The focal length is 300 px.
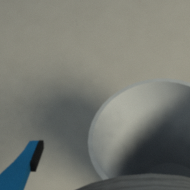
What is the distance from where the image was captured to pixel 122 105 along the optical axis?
0.219 metres

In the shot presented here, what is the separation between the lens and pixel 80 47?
1.367ft

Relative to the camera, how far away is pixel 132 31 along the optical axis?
0.408 meters

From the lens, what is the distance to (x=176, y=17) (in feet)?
1.319

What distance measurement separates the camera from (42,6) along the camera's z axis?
0.514 m

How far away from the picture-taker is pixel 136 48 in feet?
1.260

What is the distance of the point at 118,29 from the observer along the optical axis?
41.9 cm
